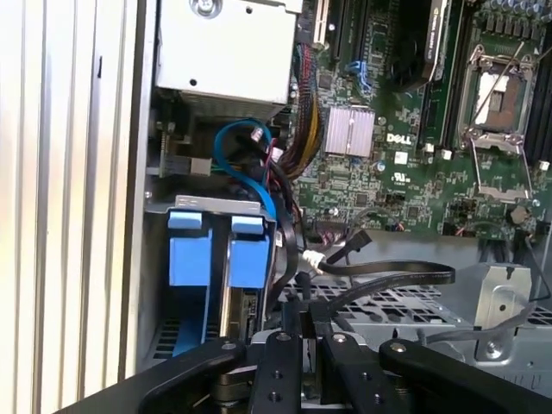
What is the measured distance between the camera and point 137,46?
149 mm

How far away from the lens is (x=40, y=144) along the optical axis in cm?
29.7

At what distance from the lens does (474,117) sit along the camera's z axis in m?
0.340

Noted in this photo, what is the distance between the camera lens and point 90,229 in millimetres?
314

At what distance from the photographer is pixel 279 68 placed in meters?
0.164

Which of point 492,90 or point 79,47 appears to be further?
point 492,90

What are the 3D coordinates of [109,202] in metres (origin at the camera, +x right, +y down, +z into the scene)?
(-0.154, -0.008, 0.314)

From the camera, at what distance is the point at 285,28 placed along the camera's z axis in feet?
0.532

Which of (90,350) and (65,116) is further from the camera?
(90,350)

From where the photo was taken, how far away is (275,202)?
0.237 meters

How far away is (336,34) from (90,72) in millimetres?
221

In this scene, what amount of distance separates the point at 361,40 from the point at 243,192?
0.185 metres

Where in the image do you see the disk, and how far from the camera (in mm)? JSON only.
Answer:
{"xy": [241, 304], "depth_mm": 194}

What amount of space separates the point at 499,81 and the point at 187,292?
369 millimetres

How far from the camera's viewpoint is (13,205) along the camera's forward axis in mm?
300

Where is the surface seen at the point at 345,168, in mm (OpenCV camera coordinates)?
(66, -40, 328)

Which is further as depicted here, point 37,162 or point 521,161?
point 521,161

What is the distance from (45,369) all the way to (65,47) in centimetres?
29.8
